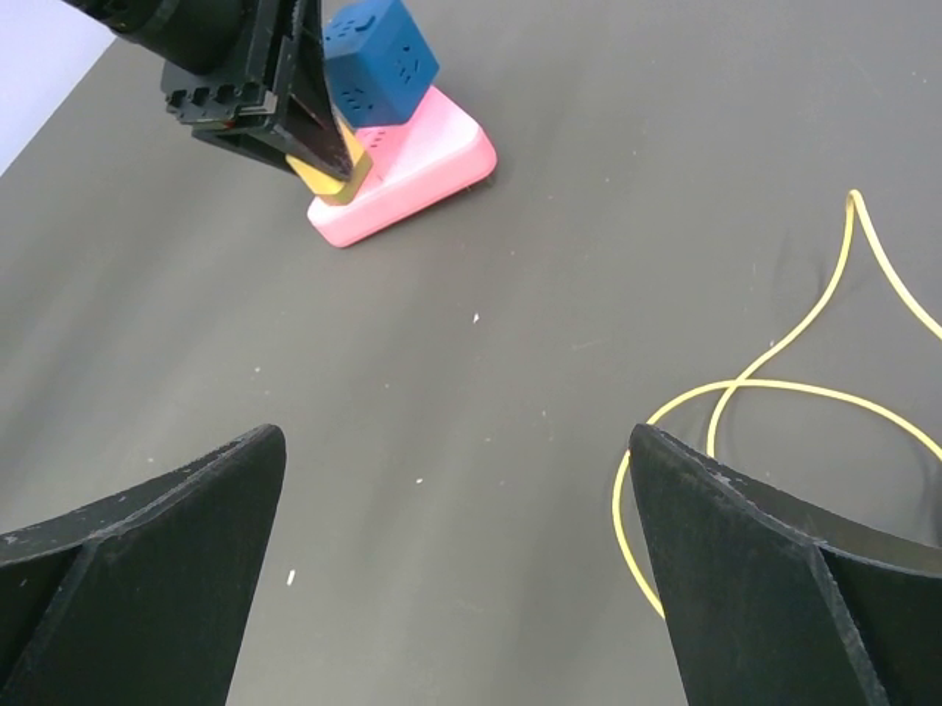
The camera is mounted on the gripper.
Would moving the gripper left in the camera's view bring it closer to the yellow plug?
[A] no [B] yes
[B] yes
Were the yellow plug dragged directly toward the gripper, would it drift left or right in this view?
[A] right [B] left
[A] right
